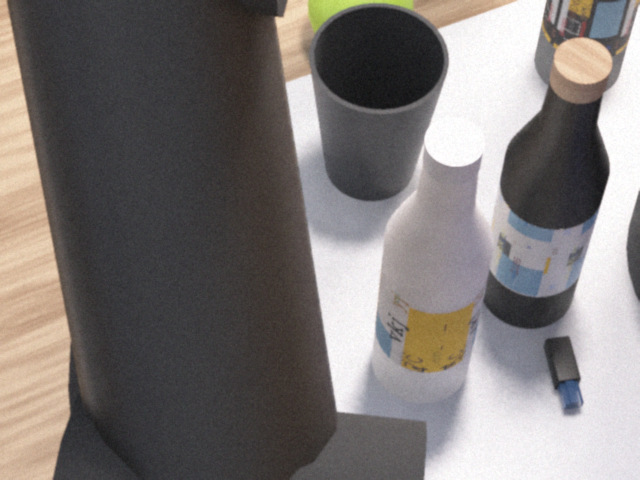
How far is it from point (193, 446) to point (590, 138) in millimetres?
491

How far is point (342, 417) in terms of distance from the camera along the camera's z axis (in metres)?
0.53

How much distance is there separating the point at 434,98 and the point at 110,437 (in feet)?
1.85

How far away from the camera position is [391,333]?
3.223ft

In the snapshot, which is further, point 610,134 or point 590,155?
point 610,134

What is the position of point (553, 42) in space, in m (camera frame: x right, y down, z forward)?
(0.154, -0.130, 1.131)

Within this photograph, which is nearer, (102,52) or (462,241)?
(102,52)

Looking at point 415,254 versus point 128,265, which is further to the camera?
point 415,254

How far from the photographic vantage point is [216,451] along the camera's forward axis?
0.48 meters

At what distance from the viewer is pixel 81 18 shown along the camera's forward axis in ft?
1.51

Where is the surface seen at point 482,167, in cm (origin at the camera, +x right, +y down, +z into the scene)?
(10.7, -4.8, 112.9)

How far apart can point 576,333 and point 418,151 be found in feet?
0.49

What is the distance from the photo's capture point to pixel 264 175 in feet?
1.57

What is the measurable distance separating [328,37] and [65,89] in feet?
1.95

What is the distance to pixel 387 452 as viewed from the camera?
0.50 meters

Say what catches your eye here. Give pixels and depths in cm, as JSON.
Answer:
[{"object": "plug", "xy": [564, 371], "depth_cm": 103.6}]

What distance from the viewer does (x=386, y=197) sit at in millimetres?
1112

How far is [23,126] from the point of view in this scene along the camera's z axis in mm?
1138
